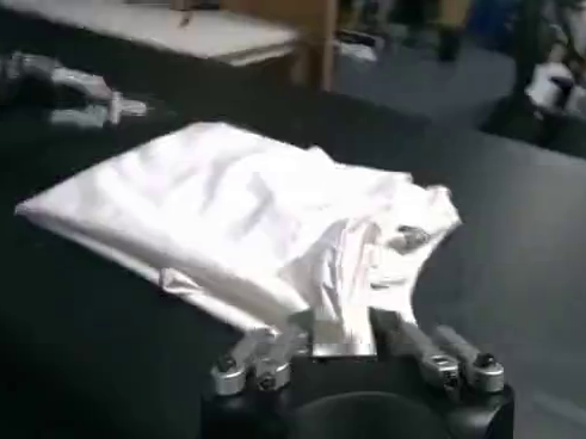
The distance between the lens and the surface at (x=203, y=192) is thirty-four centimetres.
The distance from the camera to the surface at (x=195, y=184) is thirty-five centimetres.
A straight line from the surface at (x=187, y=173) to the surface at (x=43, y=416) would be twenty-one centimetres long.
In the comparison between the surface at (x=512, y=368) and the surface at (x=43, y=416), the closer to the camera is the surface at (x=43, y=416).
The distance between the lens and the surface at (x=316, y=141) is fifty-two centimetres.
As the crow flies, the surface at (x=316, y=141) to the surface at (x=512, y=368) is thirty-six centimetres.
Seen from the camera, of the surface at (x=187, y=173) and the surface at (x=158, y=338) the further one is the surface at (x=187, y=173).
